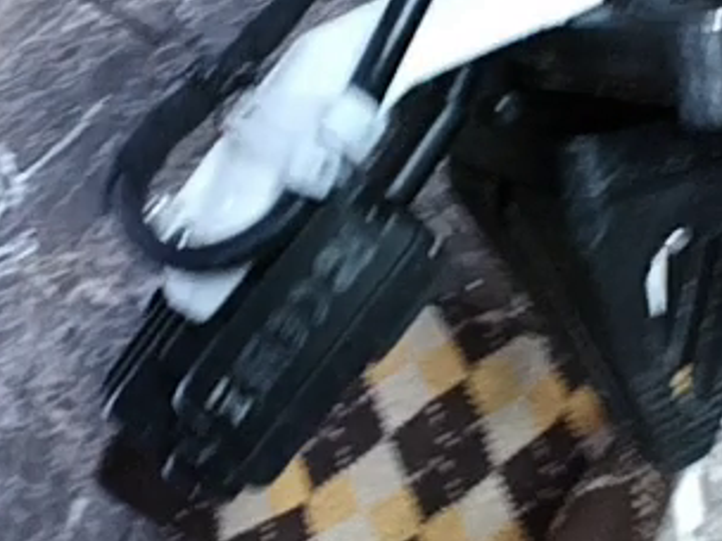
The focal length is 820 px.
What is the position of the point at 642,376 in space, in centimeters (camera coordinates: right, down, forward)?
(5.2, 2.0, 14.4)

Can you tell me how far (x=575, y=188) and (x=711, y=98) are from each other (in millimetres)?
31

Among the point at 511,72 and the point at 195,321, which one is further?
the point at 511,72

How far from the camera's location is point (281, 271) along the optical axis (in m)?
0.109

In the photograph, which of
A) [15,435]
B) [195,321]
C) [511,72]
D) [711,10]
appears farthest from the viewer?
[15,435]

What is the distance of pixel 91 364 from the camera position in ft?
0.775

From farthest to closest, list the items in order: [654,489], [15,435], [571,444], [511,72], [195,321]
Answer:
[15,435] > [571,444] > [654,489] > [511,72] > [195,321]

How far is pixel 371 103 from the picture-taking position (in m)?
0.097

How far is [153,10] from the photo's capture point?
0.310m

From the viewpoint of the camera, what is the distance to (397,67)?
101 mm

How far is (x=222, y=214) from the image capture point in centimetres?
10.7

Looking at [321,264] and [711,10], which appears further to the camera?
[321,264]

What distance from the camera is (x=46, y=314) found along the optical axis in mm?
248

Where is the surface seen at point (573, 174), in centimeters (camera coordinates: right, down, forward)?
(3.0, -1.4, 11.4)

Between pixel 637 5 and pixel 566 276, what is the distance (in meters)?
0.049

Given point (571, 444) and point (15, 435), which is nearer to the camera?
point (571, 444)

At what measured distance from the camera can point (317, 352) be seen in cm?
11.3

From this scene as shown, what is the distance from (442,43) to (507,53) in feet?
0.085

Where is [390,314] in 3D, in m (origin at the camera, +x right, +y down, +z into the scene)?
(0.004, 0.006, 0.116)

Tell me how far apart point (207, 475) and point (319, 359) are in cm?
2.3

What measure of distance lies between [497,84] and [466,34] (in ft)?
0.099

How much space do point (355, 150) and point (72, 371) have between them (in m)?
0.170

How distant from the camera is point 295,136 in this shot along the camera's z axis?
100mm
